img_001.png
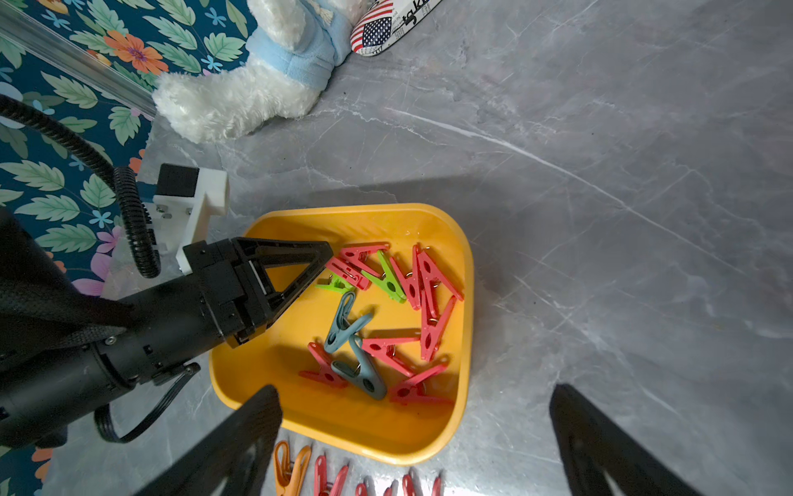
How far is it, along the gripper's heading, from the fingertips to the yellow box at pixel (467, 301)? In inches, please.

About 3.3 inches

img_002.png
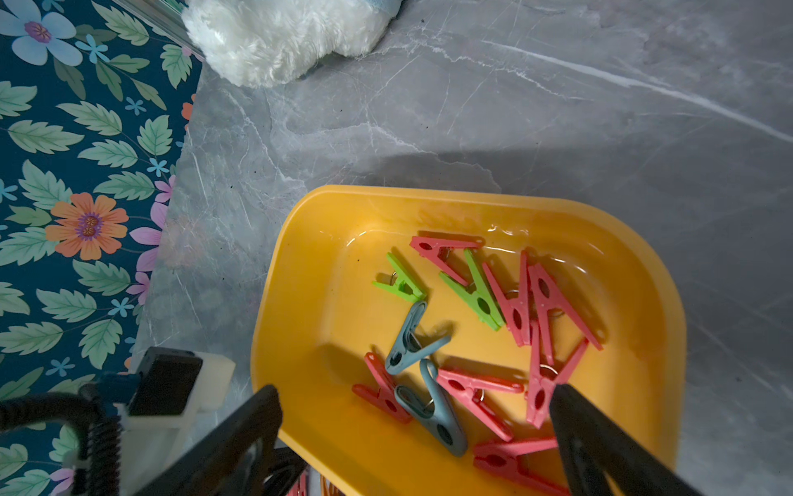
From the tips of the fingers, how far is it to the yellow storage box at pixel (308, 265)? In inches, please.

About 6.8 inches

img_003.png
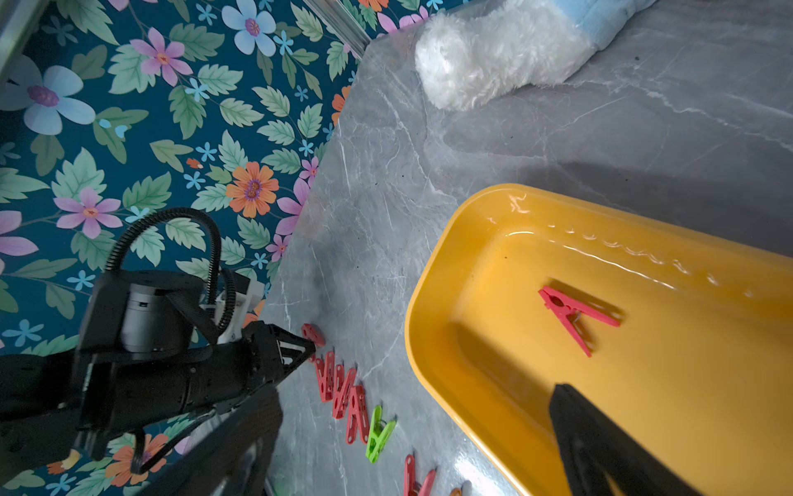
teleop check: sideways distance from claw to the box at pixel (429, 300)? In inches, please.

Right by 0.7 inches

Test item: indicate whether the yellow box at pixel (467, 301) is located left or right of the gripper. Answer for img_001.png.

Right

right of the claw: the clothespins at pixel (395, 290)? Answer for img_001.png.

No

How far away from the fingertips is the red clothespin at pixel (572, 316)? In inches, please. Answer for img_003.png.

About 7.1 inches

